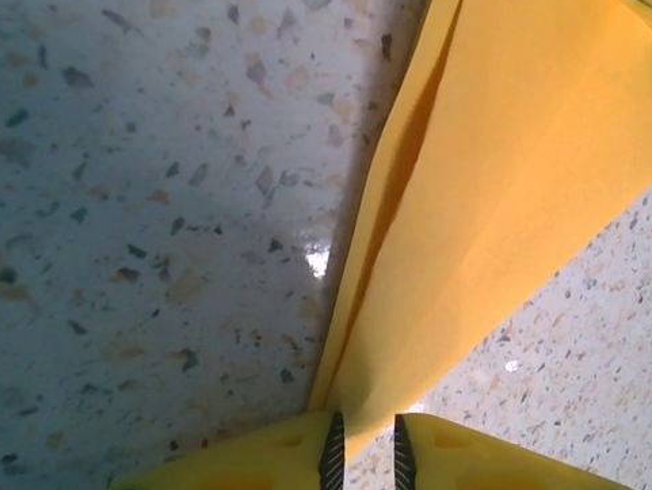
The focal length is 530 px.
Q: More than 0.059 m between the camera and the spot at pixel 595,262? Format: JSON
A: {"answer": true}
